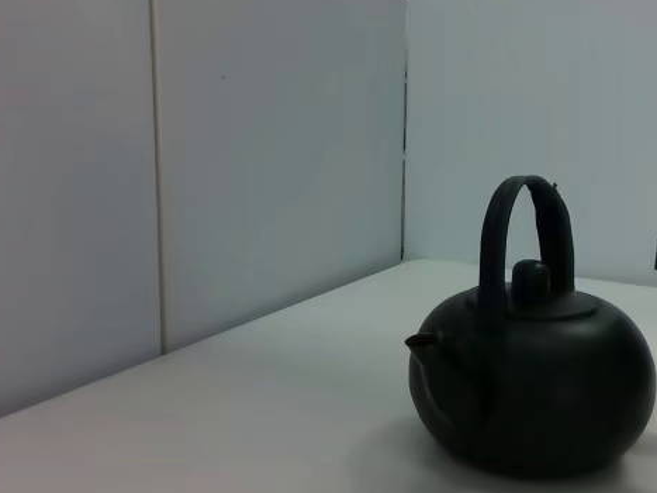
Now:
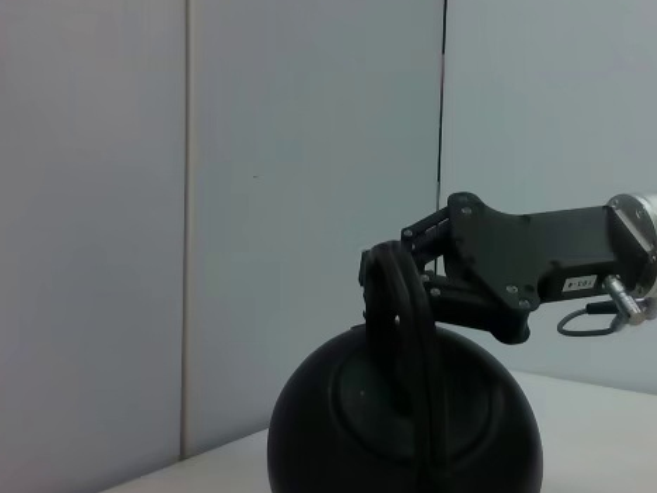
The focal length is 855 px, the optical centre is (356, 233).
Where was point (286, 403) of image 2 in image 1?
moved
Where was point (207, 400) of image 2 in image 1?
[185, 298]
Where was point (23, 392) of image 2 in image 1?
[5, 291]
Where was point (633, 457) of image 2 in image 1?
hidden
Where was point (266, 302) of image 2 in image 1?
[239, 202]
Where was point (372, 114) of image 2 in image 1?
[338, 12]
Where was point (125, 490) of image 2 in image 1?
[111, 383]
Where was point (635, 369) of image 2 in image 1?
[596, 259]
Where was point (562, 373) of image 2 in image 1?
hidden
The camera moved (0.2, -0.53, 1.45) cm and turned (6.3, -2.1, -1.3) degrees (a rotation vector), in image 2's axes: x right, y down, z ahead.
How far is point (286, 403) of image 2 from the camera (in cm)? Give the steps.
In image 1: it moved, so can't triangulate
Estimated depth ~ 39.9 cm
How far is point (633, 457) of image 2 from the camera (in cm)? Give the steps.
In image 1: hidden, so can't triangulate
Estimated depth ~ 66.1 cm
